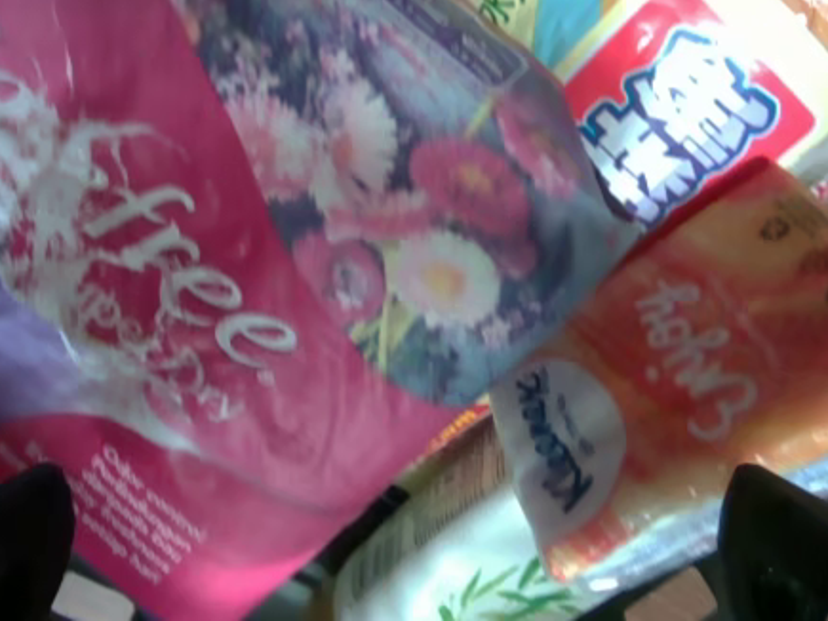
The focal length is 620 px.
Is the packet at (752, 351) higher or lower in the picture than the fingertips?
higher
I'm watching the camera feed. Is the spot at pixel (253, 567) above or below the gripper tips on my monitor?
below
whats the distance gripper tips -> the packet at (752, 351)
6.7 centimeters
